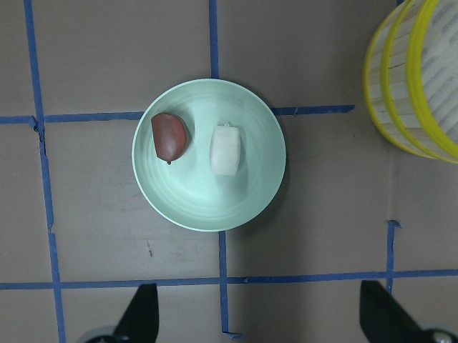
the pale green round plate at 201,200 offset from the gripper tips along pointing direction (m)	0.300
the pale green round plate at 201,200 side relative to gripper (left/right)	left
